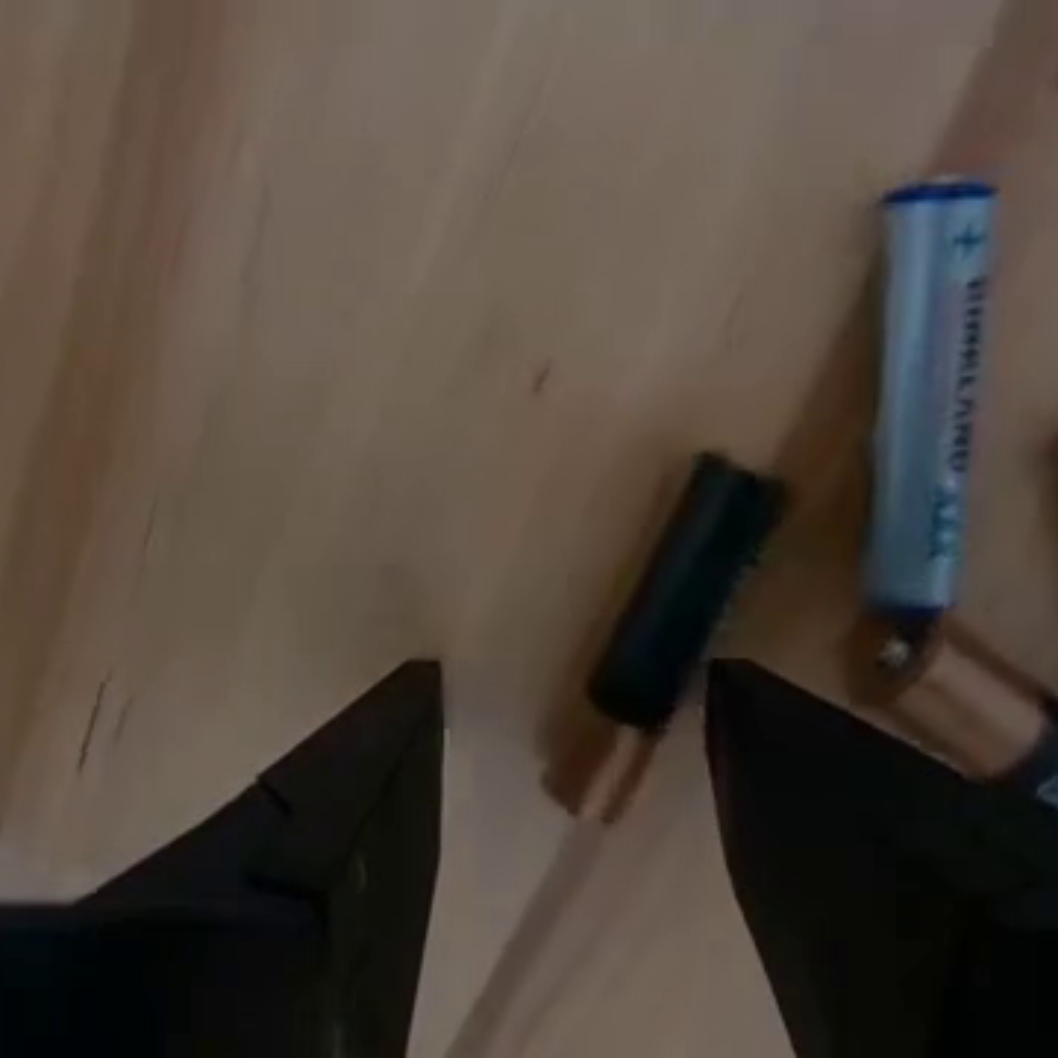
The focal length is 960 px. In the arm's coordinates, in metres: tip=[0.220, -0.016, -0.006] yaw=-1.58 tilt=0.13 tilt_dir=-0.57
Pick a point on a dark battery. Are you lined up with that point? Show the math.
Dark battery: at (665, 598)
Going straight down, the gripper lands at: (567, 703)
Offset right in the image ≈ 0.009 m
Offset up in the image ≈ 0.014 m
Image right, in the arm's axes = (cos(yaw), sin(yaw)) = (cos(-1.58), sin(-1.58)) = (-0.009, -1.000)
Image up, in the arm's axes = (-sin(yaw), cos(yaw)) = (1.000, -0.009)
Move = offset right * image right + offset up * image up = 0.009 * (-0.009, -1.000) + 0.014 * (1.000, -0.009) = (0.014, -0.009) m
Goal = tip + move = (0.220, -0.016) + (0.014, -0.009) = (0.234, -0.025) m
Distance to move = sqrt(0.014^2 + (-0.009)^2) = 0.017 m
Lined up (within 0.02 m)? 0.017 < 0.02, so yes
